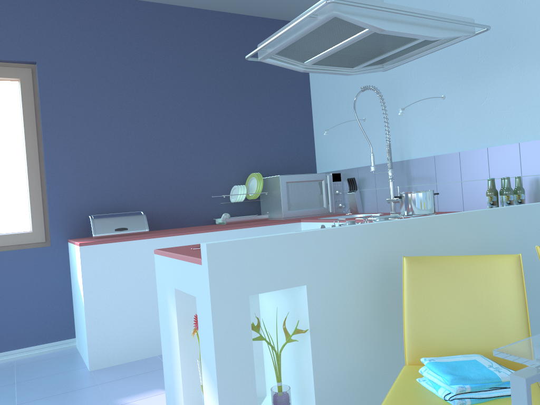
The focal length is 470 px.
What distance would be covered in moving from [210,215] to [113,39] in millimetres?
1502

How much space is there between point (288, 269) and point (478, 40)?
2056 mm

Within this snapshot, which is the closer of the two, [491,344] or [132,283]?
[491,344]

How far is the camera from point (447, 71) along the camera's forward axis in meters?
2.96

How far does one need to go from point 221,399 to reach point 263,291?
0.35m

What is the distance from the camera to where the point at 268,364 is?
1.86 meters

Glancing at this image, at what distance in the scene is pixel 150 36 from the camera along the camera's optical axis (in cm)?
358

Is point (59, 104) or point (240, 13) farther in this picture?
point (240, 13)

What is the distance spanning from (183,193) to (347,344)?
90.4 inches

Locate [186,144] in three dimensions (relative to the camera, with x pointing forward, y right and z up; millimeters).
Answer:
(3685, -659, 455)

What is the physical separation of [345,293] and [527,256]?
107 cm

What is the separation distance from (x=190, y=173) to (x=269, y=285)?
7.64 ft

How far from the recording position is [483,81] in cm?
275

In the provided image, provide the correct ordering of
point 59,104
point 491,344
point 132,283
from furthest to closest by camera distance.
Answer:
point 59,104 > point 132,283 > point 491,344

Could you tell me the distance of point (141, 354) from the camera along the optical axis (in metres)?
2.88

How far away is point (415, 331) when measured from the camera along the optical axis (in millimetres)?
1453

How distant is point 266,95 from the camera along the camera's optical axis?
4051mm

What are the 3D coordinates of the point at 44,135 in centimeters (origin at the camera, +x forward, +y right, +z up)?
(320, -154, 46)

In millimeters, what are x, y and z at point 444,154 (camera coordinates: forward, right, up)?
(3010, 1122, 307)

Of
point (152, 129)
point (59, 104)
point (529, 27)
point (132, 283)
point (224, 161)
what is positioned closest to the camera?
point (529, 27)

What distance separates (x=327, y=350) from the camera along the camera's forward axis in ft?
5.27

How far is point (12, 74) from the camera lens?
10.3 ft

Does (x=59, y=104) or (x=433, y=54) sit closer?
(x=433, y=54)
